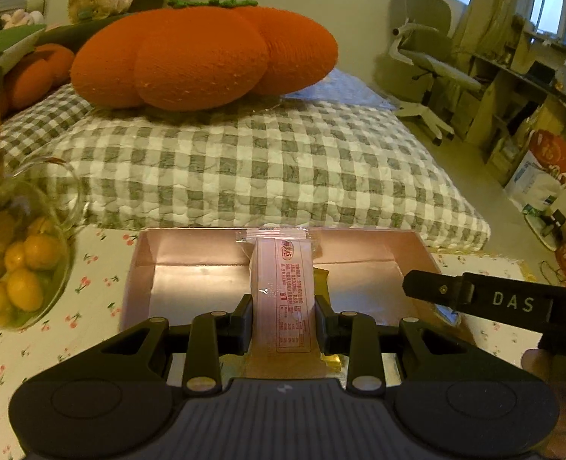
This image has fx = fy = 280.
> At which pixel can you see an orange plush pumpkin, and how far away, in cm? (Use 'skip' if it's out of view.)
203,55, 21.3cm
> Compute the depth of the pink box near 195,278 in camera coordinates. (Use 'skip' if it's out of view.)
23.0cm
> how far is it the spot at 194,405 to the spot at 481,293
11.6cm
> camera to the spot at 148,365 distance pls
6.2cm
